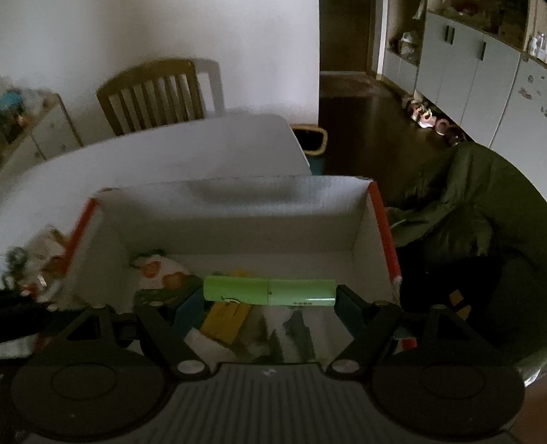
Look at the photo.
Query: The light green tube at (269,291) is how far from the camera? Give it in cm. Roughly is fine.
Result: 13
Query: The bin at (312,140) is how far from the camera? Give it in cm. Roughly is fine.
Result: 124
Query: The dark green jacket at (458,196) is how far from the camera? Give it in cm. Roughly is fine.
Result: 44
Query: The wooden chair at (152,94) is how far from the camera? Give it in cm. Roughly is fine.
Result: 95
Query: The white cardboard box at (236,217) is how far from the camera? Give it in cm. Roughly is fine.
Result: 25
Query: The point at (227,203) is how far from the camera? Give it in cm. Roughly is fine.
Result: 24
Query: is the yellow packet at (226,319) more distant from the lens than the white table at (166,158)
Result: no
